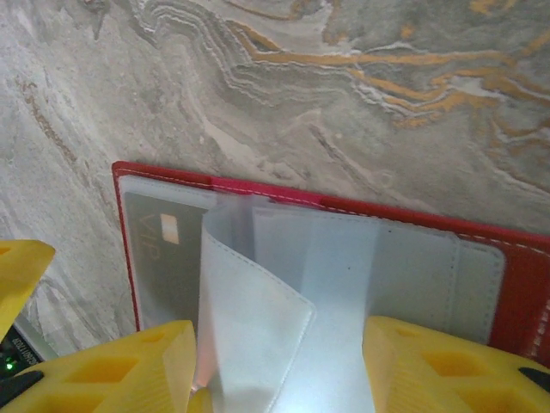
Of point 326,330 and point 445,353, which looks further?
point 326,330

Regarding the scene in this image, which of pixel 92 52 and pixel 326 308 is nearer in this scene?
pixel 326 308

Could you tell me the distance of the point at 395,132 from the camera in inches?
3.23

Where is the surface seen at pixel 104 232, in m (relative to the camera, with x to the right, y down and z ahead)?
(-0.093, 0.014, 0.181)

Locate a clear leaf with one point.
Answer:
(257, 318)

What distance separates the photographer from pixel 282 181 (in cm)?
10.5

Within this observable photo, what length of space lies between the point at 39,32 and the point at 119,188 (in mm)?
94

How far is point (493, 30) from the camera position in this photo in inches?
2.62

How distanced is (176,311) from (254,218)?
6.5 cm

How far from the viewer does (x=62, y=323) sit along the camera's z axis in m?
0.26

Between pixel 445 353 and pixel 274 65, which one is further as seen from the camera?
pixel 274 65

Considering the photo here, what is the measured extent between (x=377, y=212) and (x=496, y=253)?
0.092ft

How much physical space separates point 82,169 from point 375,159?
15.9cm

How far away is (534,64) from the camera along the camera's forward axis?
0.06m

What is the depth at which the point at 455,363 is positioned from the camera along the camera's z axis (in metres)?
0.07

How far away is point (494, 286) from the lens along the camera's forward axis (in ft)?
0.25

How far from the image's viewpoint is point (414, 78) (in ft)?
0.25

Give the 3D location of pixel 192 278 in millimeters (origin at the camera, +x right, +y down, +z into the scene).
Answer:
(-32, 27, 128)
